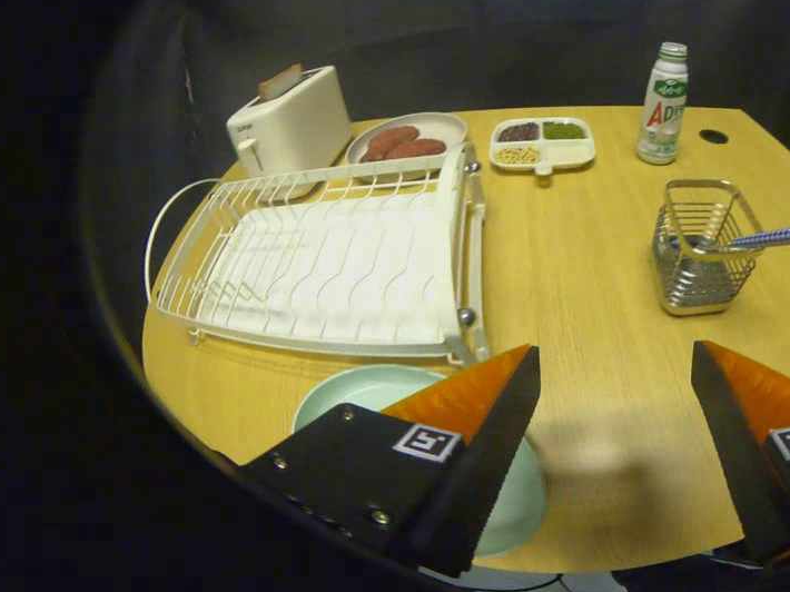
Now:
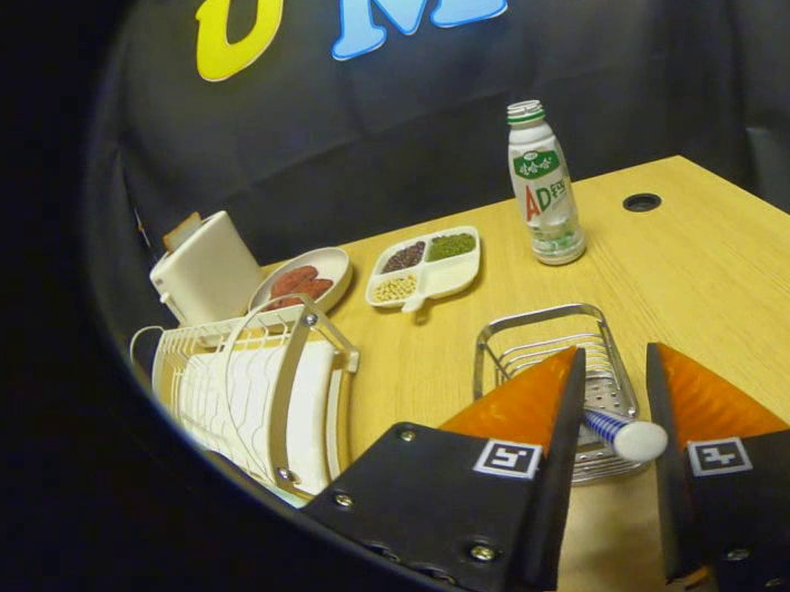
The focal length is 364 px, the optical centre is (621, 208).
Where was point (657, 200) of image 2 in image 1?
[724, 138]
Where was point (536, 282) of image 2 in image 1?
[638, 172]
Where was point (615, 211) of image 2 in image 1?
[694, 137]
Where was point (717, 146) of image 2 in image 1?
[765, 111]
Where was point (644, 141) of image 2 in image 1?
[712, 91]
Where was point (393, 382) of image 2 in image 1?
[525, 232]
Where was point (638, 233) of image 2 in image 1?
[712, 157]
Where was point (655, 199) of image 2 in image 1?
[724, 137]
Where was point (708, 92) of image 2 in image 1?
[774, 68]
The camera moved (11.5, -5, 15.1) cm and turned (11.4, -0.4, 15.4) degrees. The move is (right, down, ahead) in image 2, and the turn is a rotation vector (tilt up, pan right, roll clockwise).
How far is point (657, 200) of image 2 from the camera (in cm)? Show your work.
Match in image 1: (724, 138)
Lens distortion: too large to triangulate
Estimated depth ≈ 52.5 cm
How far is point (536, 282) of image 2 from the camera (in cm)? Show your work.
Match in image 1: (638, 172)
Lens distortion: too large to triangulate
Estimated depth ≈ 37.8 cm
